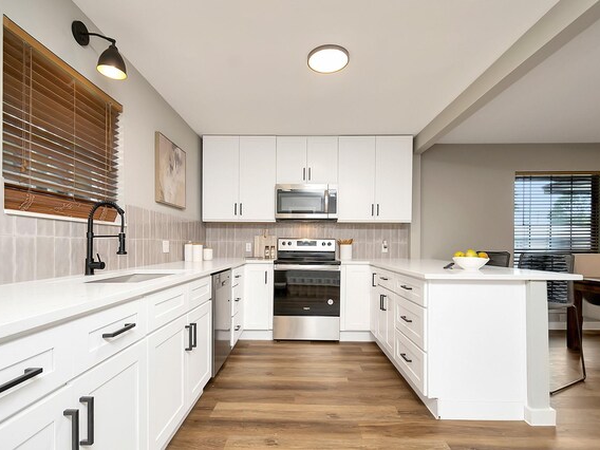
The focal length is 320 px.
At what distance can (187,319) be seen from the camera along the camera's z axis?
71.1 inches

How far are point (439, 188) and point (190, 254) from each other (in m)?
3.29

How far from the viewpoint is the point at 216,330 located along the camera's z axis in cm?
233

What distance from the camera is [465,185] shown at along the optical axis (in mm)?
4316

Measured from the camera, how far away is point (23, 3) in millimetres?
1378

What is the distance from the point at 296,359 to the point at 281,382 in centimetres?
52

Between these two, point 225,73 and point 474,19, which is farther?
point 225,73

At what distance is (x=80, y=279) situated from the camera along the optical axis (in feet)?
4.90

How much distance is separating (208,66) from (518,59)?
2.07 metres

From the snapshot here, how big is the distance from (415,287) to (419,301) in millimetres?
109

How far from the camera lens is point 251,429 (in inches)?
71.3

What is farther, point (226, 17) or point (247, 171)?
point (247, 171)

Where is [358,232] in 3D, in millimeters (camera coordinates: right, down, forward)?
(758, 104, 4174)

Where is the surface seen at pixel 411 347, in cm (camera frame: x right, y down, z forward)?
(77, 85, 223)

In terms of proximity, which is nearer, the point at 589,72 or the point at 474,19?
the point at 474,19

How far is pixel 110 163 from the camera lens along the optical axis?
2029 millimetres

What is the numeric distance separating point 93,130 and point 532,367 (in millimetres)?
2957

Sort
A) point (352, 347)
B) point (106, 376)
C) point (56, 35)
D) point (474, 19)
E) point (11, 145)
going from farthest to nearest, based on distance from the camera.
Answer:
point (352, 347) → point (474, 19) → point (56, 35) → point (11, 145) → point (106, 376)

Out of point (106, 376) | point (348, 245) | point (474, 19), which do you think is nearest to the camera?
point (106, 376)

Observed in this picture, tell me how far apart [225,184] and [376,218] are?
6.17ft

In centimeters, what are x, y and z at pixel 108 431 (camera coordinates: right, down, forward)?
(-63, 68, 103)

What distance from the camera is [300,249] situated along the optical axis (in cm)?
384

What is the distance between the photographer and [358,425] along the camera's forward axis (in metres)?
1.88
